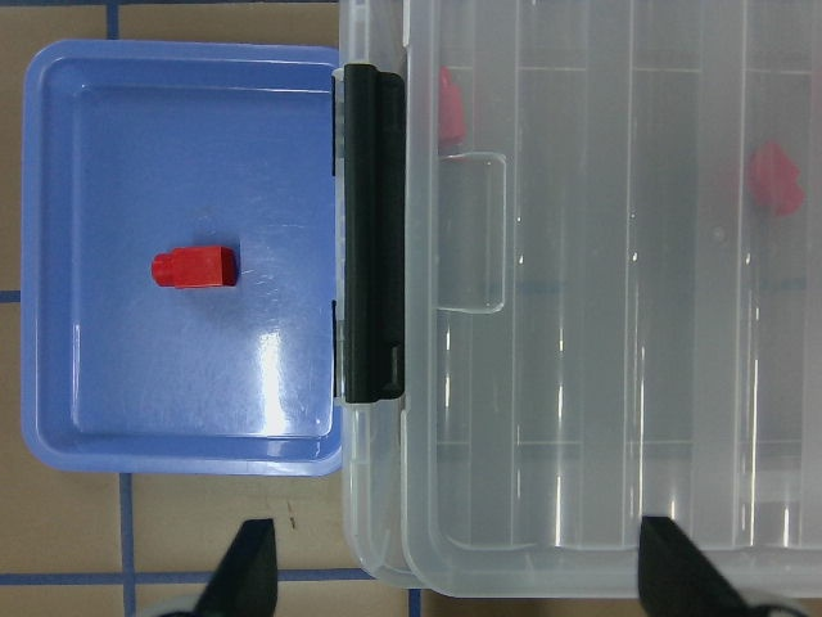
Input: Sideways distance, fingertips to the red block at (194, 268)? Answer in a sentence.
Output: The off-center distance of the red block at (194, 268) from the gripper centerline is 18.2cm to the left.
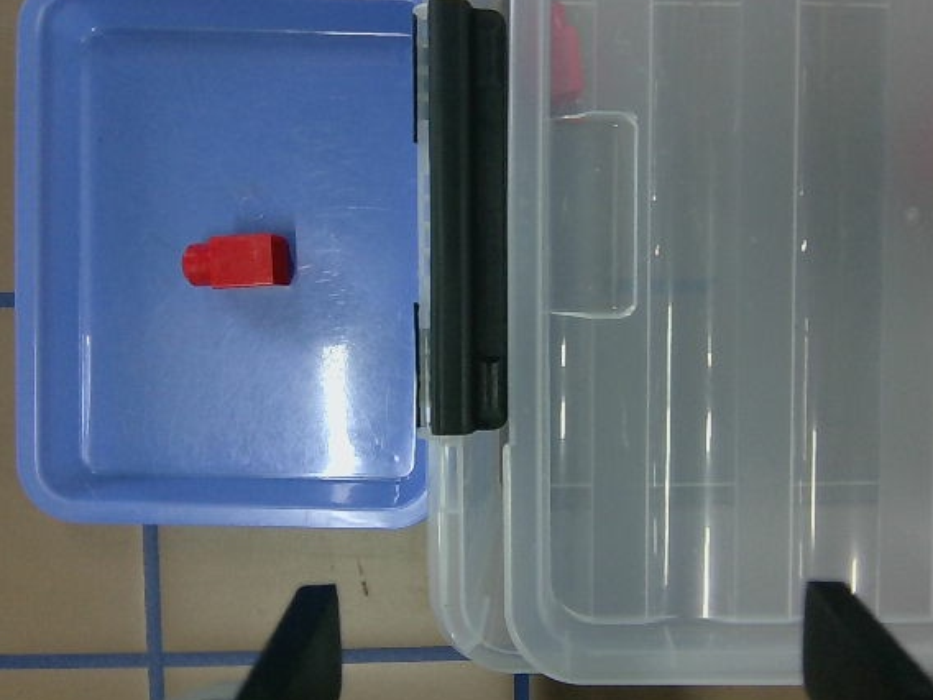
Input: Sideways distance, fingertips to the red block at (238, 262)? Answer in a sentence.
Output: The off-center distance of the red block at (238, 262) from the gripper centerline is 17.9cm to the left.
